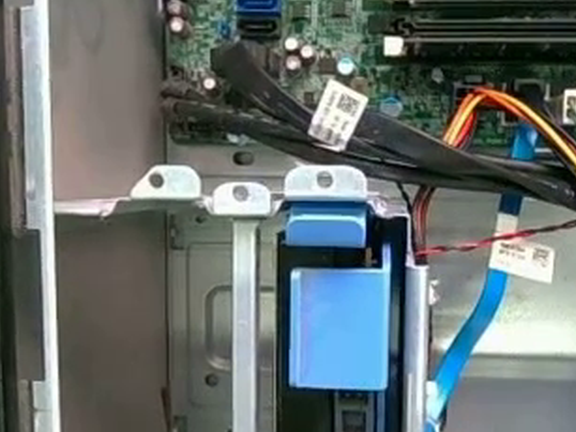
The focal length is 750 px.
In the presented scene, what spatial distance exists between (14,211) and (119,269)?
112 millimetres

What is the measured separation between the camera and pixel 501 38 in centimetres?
26.9

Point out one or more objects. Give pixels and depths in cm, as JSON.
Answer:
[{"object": "disk", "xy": [340, 325], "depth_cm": 15.8}]

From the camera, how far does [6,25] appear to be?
0.497 feet

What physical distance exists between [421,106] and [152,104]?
10.3 centimetres

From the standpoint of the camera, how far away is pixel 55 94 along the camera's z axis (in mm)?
213

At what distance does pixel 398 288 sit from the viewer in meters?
0.167

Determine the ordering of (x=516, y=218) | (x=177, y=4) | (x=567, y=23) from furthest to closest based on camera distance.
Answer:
1. (x=177, y=4)
2. (x=567, y=23)
3. (x=516, y=218)

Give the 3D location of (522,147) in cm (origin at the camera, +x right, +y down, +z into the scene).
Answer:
(8.0, -2.3, 25.2)

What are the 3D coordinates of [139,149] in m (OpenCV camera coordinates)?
(-0.054, -0.024, 0.279)

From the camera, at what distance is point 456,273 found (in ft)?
1.001

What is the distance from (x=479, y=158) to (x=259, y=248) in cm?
9.6

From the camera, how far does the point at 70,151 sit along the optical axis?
22.1 cm

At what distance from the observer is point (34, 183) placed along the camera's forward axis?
154mm

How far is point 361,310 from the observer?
0.157 m

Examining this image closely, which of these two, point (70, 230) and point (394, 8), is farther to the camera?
point (394, 8)

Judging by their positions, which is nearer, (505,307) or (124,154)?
(124,154)

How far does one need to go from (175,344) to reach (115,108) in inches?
4.42
